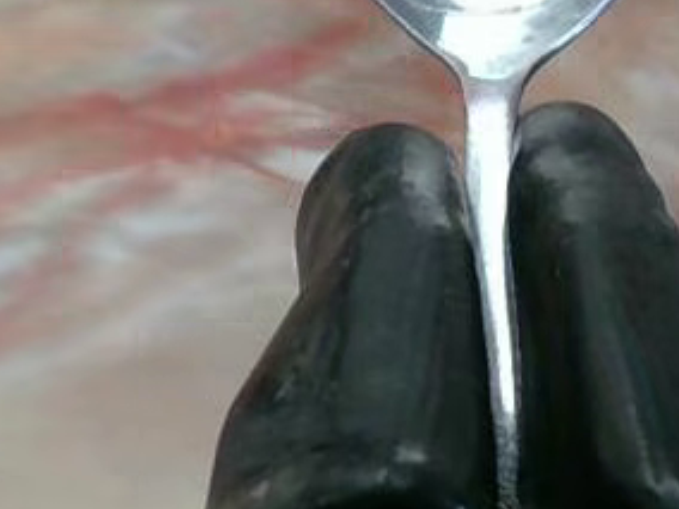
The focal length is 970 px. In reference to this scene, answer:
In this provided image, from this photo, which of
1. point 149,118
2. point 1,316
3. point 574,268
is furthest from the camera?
point 149,118

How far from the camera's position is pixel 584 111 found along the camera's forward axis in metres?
0.10

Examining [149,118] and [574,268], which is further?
[149,118]

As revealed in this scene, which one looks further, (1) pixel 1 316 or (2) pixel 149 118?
(2) pixel 149 118

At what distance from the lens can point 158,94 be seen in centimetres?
35.7

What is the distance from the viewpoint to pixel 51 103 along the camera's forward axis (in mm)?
349

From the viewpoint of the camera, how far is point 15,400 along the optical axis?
236mm

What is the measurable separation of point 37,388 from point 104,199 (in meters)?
0.08

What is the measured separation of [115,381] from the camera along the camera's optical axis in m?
0.24

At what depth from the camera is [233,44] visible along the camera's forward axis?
391 mm

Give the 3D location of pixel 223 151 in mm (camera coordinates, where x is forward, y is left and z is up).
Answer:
(326, 37, 33)

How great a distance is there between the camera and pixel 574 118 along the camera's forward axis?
97mm

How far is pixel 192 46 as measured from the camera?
1.273 feet

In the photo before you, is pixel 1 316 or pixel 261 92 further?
pixel 261 92

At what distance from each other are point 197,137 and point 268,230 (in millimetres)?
59

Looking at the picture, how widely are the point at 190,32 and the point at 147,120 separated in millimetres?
72

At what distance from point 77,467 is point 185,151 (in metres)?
0.13

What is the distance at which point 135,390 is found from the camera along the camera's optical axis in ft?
0.78

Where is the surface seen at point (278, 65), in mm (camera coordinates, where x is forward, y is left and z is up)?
(376, 22, 71)

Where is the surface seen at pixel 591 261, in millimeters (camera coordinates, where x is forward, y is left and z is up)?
(71, -19, -1)

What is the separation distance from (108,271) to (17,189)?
2.06 inches

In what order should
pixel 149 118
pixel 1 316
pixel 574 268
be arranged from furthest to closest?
pixel 149 118
pixel 1 316
pixel 574 268
